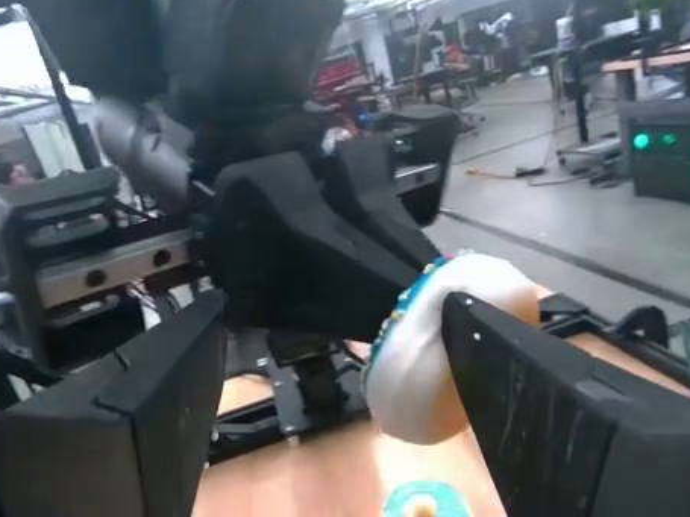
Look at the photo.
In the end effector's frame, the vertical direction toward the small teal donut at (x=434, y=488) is down.
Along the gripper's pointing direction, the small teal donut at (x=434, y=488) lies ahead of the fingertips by 24.6 centimetres.
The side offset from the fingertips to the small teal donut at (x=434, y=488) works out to 12.1 centimetres right.
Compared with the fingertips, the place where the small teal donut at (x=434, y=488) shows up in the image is lower.
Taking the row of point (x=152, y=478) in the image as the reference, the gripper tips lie above it.
